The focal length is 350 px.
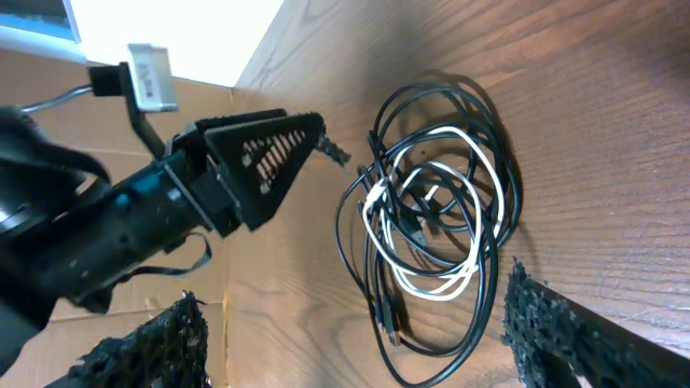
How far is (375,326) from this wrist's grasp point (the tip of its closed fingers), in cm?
27.3

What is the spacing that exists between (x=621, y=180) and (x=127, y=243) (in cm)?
28.9

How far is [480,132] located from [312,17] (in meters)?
0.384

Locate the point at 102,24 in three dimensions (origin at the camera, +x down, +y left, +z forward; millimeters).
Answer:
(-357, 507, 736)

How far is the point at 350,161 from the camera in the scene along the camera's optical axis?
40.8cm

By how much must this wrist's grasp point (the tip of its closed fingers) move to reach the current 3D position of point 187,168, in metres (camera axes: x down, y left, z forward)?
(-0.049, 0.094, 0.119)

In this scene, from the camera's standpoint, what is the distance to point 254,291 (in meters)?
0.716

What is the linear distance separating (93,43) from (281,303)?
2.460 ft

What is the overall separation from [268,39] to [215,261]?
0.573m

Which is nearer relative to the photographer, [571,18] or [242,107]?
[571,18]

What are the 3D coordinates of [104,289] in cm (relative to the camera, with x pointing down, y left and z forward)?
(6.7, 16.4, 23.9)

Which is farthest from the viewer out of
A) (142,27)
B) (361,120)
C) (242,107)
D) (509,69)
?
(242,107)

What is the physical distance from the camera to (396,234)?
12.95 inches

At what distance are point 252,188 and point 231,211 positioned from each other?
0.083 ft

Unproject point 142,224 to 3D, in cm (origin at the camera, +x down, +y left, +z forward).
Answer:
(2.1, 13.0, 22.7)

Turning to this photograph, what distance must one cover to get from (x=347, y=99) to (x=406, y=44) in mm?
112

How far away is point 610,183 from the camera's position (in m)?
0.180

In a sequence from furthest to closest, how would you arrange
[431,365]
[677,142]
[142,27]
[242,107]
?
[242,107]
[142,27]
[431,365]
[677,142]

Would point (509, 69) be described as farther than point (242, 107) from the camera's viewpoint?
No

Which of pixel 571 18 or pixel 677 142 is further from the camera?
pixel 571 18

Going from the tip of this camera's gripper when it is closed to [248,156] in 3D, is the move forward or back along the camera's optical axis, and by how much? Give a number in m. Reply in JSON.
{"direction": "forward", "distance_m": 0.121}

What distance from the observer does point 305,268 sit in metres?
0.503

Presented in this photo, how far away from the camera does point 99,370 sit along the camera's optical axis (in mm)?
60

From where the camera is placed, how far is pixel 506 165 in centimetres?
23.0

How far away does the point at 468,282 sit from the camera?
0.831ft

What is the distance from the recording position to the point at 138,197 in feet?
0.743

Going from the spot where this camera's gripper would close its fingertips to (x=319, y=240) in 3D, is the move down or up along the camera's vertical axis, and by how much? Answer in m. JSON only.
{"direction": "down", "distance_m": 0.031}
